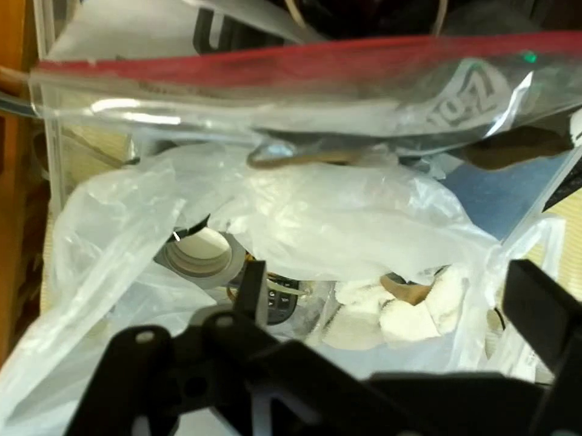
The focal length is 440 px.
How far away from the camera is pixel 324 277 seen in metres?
0.366

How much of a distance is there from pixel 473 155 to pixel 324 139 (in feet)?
0.352

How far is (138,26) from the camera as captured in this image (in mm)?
215

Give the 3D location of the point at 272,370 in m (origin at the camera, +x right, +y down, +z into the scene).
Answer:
(-0.004, 0.031, 0.089)

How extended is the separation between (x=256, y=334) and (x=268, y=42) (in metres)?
0.165

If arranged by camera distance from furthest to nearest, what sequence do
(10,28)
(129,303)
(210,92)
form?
1. (10,28)
2. (129,303)
3. (210,92)

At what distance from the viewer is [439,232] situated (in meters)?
0.282

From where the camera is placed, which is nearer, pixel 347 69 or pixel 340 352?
pixel 347 69

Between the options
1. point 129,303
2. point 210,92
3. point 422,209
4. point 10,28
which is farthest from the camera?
point 10,28

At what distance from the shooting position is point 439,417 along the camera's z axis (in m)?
0.083

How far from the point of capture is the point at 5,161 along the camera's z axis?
0.527 meters

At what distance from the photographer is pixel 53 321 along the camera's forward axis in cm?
22.8

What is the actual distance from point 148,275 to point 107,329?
0.046 m

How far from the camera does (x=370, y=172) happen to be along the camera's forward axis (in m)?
0.269

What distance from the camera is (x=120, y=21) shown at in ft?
0.701

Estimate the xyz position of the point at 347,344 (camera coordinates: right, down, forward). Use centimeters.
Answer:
(5.9, 13.3, 46.3)

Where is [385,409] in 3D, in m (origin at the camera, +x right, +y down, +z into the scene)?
(0.016, 0.033, 0.075)

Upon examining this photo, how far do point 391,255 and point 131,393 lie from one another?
21.9 cm

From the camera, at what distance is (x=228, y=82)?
7.32 inches

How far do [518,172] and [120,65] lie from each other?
1.008 ft

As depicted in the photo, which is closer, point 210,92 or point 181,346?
point 181,346

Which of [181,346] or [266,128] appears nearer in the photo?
[181,346]

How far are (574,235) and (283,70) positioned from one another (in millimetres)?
622
